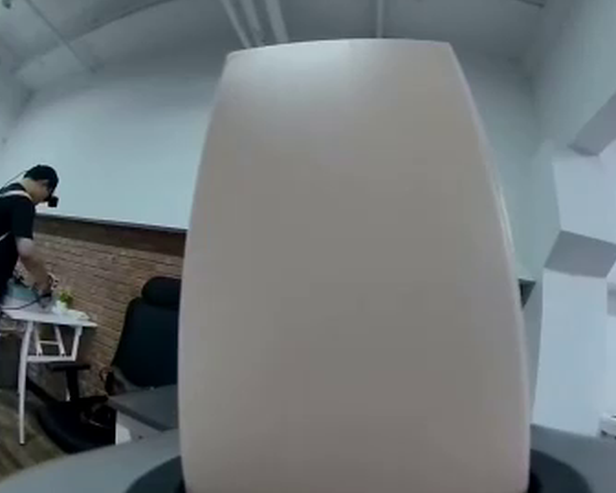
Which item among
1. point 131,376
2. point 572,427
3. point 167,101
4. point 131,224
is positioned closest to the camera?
point 572,427

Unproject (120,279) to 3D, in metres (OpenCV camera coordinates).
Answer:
(-1.236, 0.186, 1.703)

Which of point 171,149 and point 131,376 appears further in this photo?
point 171,149

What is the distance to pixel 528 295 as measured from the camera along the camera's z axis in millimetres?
1101

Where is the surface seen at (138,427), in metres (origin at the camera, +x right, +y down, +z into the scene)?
(-0.465, 0.450, 0.601)

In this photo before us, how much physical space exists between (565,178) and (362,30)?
1794 mm

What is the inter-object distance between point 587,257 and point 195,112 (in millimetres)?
2501

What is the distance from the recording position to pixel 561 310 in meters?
0.938

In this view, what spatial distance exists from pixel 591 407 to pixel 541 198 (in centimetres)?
110.5

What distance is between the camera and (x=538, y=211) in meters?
1.131

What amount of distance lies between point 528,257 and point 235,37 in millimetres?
2659

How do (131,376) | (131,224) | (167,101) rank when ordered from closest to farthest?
(131,376), (131,224), (167,101)

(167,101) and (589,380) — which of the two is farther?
(167,101)

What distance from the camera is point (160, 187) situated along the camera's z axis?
1.695 meters

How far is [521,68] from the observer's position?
153.9 cm

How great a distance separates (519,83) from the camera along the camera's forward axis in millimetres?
1493

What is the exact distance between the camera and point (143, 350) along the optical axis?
130.7cm

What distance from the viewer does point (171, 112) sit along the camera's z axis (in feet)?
6.252

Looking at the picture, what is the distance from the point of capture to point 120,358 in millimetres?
1311

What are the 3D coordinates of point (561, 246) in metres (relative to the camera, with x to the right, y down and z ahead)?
(1.158, -0.032, 0.950)

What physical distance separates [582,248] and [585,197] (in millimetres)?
271

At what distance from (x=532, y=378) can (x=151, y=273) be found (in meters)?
2.167

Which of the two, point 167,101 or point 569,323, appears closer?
point 569,323
